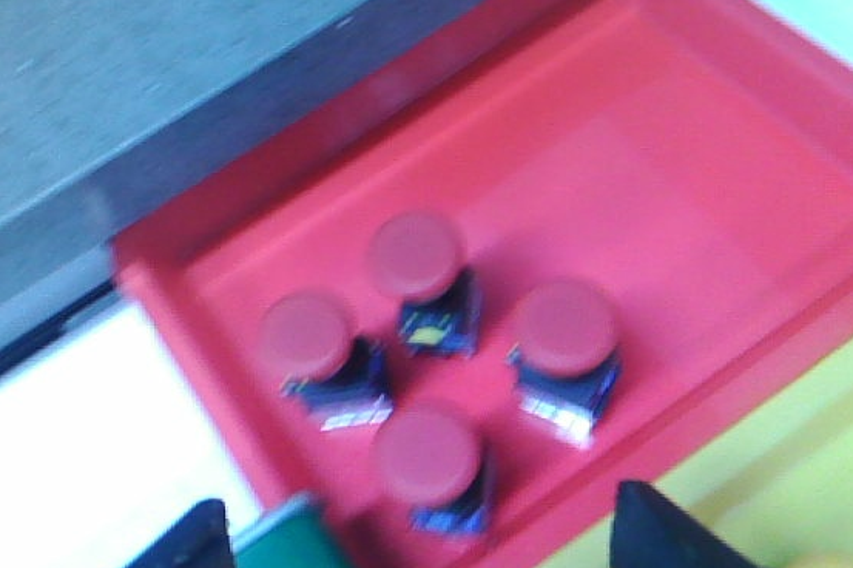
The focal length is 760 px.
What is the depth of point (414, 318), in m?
0.320
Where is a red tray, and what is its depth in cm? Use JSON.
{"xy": [656, 145], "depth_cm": 37.9}
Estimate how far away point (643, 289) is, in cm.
35.0
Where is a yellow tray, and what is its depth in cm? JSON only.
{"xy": [810, 474], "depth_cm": 30.5}
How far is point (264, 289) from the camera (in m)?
0.388
